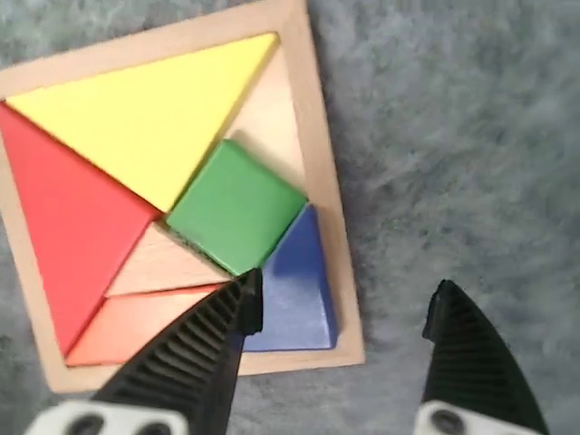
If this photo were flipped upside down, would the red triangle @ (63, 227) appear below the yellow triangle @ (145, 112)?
No
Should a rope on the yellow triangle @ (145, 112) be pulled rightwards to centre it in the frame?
Yes
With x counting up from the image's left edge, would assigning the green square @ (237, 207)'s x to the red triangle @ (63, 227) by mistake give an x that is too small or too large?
Too large
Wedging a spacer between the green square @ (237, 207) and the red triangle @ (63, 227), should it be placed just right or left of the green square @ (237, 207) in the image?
Left
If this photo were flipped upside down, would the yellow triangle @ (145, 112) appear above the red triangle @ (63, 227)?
No
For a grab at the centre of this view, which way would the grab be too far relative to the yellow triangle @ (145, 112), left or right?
Right
